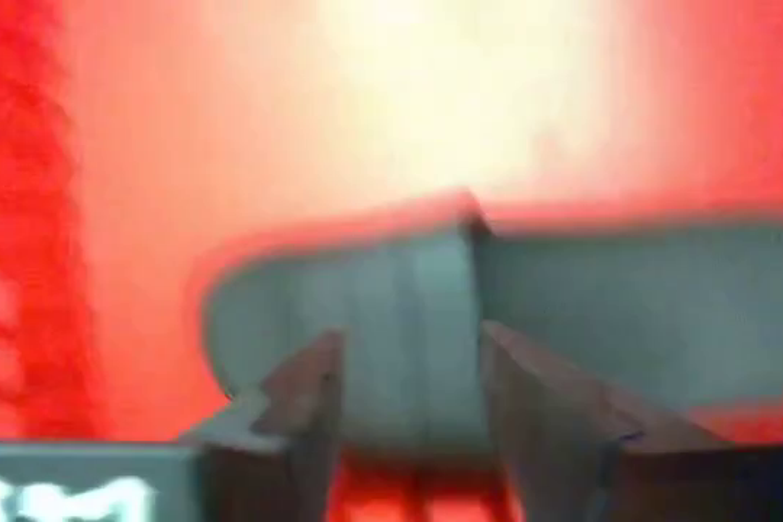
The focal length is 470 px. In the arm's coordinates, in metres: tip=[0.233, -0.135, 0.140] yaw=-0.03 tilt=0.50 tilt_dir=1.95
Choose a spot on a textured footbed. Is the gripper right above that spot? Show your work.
Textured footbed: pixel (680, 306)
Going straight down, the gripper lands at: (441, 325)
Error right in the image: about 0.100 m
Error up in the image: about 0.009 m
Image right, in the arm's axes = (cos(yaw), sin(yaw)) = (cos(-0.03), sin(-0.03)) = (1.000, -0.030)
Image up, in the arm's axes = (-sin(yaw), cos(yaw)) = (0.030, 1.000)
Move = error right * image right + error up * image up = 0.100 * (1.000, -0.030) + 0.009 * (0.030, 1.000) = (0.100, 0.006) m
New position = tip + move = (0.233, -0.135) + (0.100, 0.006) = (0.333, -0.129) m
Length of the move = sqrt(0.100^2 + 0.006^2) = 0.100 m
Lined up (within 0.02 m)? 0.100 >= 0.02, so no
